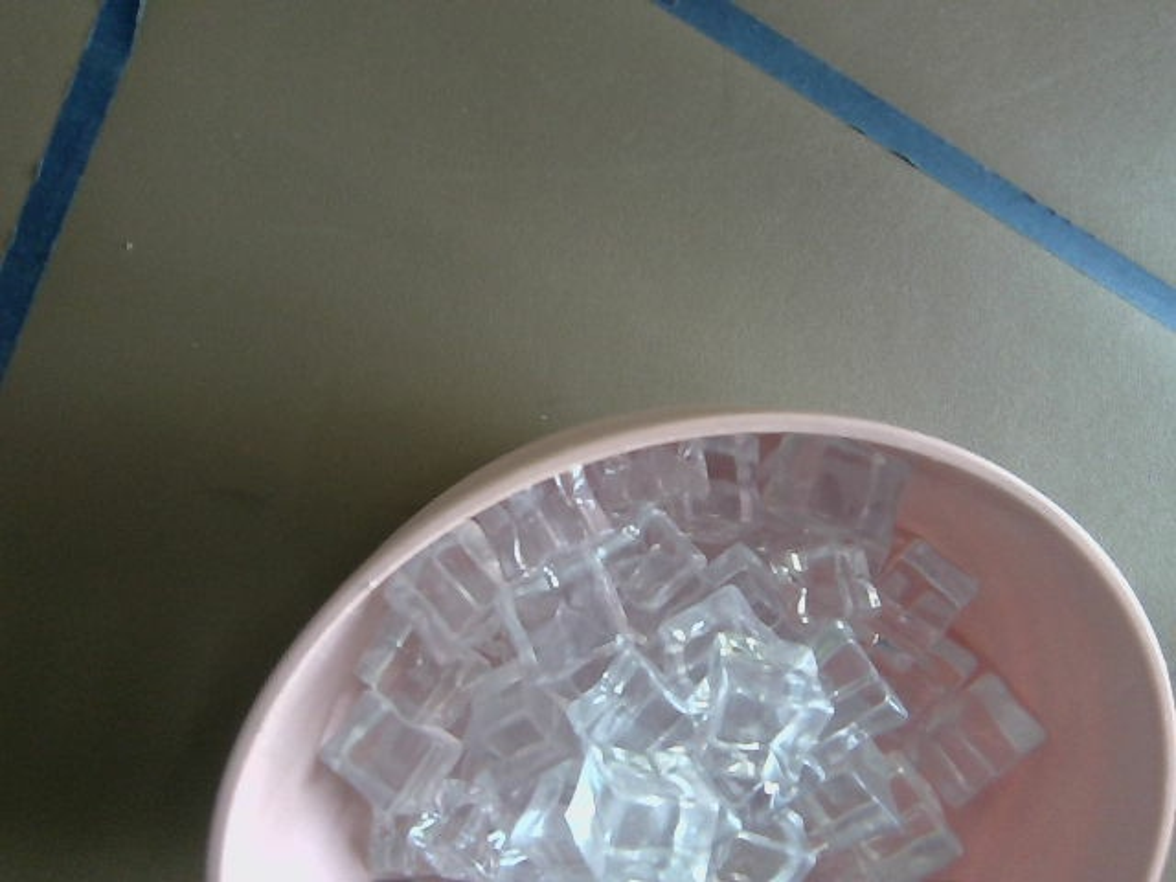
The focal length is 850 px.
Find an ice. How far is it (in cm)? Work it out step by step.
Location: (978, 734)
Edge pixels: (924, 776), (1016, 703)
Span in the image = √((1016 − 924)² + (776 − 703)²) = 117 px
True span ≈ 3.0 cm
Distance = focal length × true span ÷ span in the image = 850 × 3.0 ÷ 117 = 21.8 cm
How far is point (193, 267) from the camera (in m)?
0.220
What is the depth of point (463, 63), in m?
0.215
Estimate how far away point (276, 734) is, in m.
0.162
